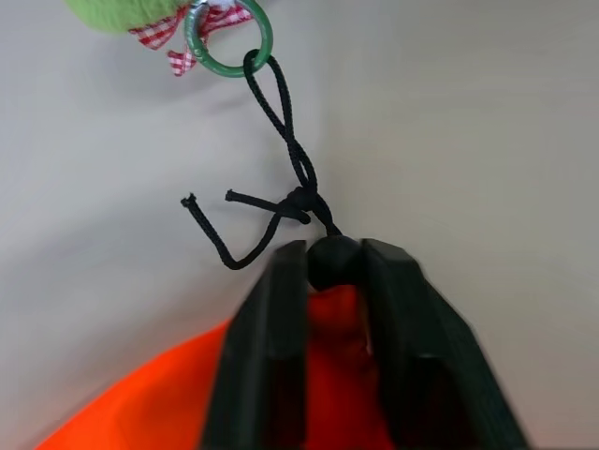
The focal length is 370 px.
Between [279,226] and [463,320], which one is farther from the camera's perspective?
[279,226]

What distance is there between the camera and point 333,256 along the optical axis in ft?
0.30

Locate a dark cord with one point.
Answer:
[298, 168]

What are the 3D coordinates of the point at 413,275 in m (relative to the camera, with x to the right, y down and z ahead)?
(0.023, 0.010, 0.074)

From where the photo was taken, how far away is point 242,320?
2.77 inches

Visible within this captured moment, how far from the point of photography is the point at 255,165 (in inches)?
4.39

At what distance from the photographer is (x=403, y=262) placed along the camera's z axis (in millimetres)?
77

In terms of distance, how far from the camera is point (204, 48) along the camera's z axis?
10.7cm

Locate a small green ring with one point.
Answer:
(229,38)

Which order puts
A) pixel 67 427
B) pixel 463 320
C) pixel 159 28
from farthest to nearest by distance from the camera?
pixel 159 28, pixel 67 427, pixel 463 320

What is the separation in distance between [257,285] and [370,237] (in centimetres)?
4.1

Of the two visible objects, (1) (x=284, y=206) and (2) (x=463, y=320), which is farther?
(1) (x=284, y=206)

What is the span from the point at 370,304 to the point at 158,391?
0.173ft

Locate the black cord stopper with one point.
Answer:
[333, 261]

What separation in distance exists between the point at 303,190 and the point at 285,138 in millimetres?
17

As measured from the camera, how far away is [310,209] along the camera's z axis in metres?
0.10

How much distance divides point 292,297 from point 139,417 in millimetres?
48

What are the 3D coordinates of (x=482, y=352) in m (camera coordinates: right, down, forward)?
(0.032, 0.022, 0.065)

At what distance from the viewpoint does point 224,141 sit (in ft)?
0.38

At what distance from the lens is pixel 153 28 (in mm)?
113
